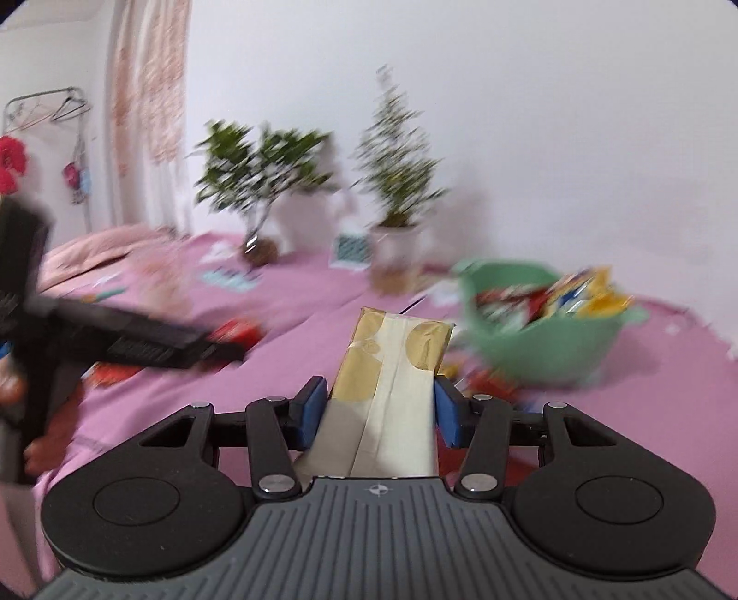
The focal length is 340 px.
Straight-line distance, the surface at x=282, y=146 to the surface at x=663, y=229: 30.8 inches.
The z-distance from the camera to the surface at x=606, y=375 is 13.3 inches.
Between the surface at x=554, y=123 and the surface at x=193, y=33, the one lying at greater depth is the surface at x=193, y=33.
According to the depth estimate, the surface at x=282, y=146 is 26.7 inches from the camera.
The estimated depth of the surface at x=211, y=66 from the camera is 30.4 inches.
